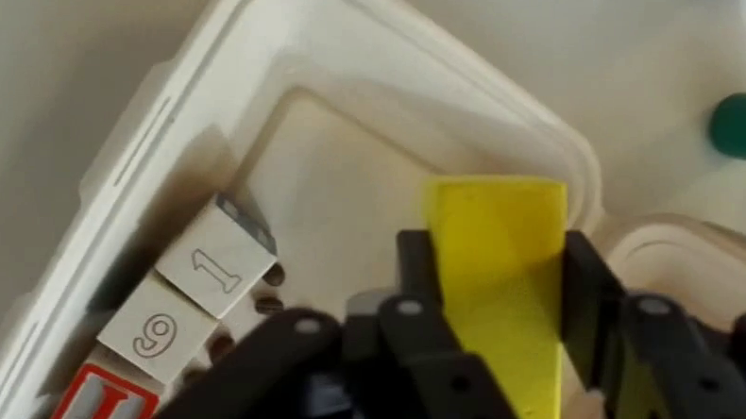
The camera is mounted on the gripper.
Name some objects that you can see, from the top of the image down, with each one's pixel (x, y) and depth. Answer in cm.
- white number block: [223, 253], 23.9 cm
- white number block: [157, 329], 24.2 cm

